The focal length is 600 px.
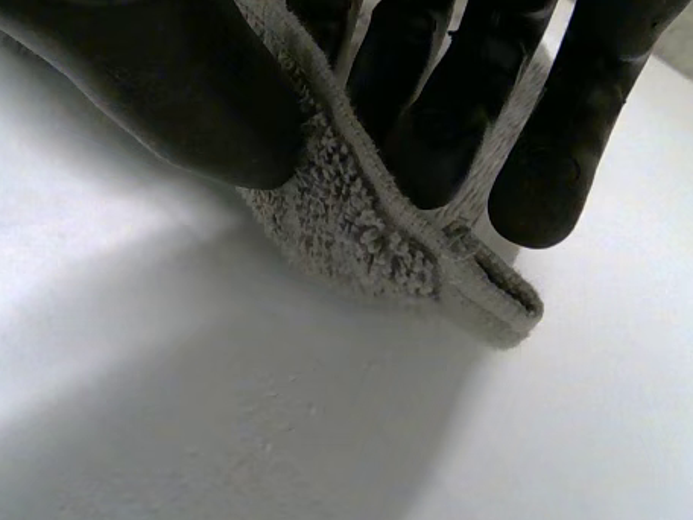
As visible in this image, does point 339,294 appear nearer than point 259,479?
No

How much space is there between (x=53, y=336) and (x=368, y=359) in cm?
7.1

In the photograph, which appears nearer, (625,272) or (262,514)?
(262,514)

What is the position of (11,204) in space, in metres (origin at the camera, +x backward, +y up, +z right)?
(-0.137, 0.013, -0.077)

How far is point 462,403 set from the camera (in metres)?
0.15

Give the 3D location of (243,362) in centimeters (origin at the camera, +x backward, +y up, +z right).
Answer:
(-13.3, -2.3, -2.3)

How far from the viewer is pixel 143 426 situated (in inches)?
4.52

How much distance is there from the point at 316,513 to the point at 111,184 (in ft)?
0.31

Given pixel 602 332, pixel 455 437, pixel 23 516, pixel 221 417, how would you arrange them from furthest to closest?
pixel 602 332 → pixel 455 437 → pixel 221 417 → pixel 23 516

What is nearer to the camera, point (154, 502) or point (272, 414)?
point (154, 502)

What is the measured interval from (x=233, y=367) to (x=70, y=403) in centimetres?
3.3

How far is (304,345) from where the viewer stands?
143mm

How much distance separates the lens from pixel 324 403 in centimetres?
13.5

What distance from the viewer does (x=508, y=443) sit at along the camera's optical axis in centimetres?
15.0

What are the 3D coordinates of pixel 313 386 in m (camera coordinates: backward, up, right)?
(-0.136, -0.029, -0.007)

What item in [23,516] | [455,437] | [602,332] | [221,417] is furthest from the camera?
[602,332]

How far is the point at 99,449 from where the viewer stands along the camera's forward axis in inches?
4.29

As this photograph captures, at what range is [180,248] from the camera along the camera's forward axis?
0.15 metres

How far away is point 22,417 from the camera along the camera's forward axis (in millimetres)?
107

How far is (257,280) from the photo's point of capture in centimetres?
15.1

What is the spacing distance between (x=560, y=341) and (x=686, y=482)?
0.05 meters

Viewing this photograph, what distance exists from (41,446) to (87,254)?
46mm

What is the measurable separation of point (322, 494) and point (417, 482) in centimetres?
2.3
